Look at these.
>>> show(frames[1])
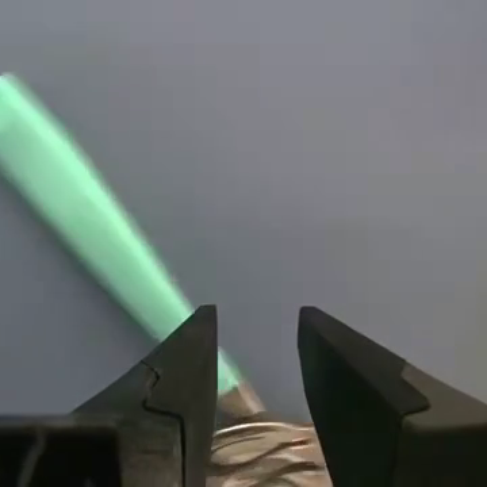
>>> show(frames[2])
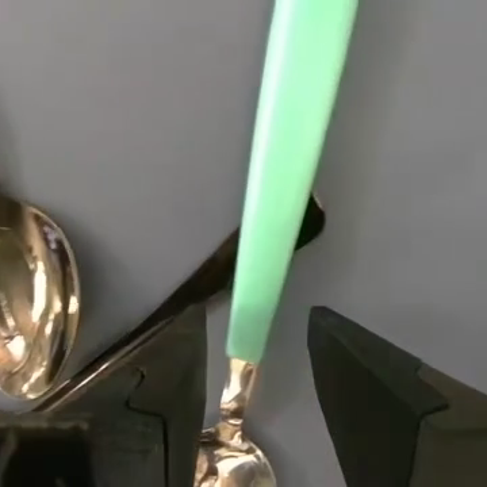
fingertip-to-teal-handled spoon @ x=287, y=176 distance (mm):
37
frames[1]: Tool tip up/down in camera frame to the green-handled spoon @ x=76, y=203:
up
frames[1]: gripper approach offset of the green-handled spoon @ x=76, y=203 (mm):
32
